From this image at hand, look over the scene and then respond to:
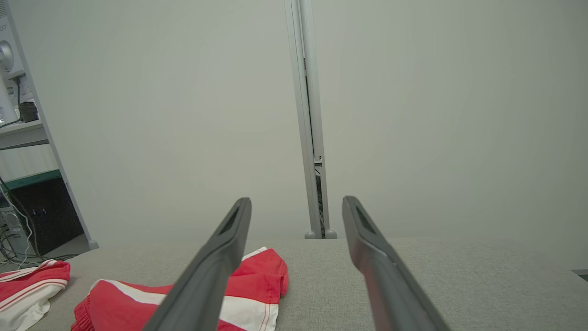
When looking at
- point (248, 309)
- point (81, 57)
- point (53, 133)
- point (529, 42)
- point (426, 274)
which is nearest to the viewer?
point (248, 309)

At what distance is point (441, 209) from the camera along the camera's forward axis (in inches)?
27.55

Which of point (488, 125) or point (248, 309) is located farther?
point (488, 125)

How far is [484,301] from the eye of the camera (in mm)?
278

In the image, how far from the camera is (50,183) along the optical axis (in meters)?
1.576

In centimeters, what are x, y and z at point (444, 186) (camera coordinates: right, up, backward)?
(46.0, -1.0, -67.8)

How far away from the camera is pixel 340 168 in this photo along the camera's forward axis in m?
0.716

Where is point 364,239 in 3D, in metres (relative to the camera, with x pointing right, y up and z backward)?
(0.025, -0.020, -0.080)

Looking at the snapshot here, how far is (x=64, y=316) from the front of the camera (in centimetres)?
33.3

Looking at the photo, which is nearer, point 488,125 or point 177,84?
point 488,125

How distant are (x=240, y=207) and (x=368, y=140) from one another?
0.645 meters

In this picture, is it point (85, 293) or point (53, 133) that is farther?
point (53, 133)

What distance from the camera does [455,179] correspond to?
667mm

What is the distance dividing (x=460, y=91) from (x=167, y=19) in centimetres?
86.2

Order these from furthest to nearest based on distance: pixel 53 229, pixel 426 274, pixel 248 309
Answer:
1. pixel 53 229
2. pixel 426 274
3. pixel 248 309

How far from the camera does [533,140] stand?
600 millimetres

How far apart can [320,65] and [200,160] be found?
0.491 metres

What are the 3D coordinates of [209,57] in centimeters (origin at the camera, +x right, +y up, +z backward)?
(-25.0, 37.6, -66.9)

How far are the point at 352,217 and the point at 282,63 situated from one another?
664 millimetres

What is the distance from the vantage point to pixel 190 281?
0.065 meters

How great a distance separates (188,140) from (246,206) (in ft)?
2.457

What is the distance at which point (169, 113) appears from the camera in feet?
2.417

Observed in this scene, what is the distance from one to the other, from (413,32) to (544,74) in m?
0.361
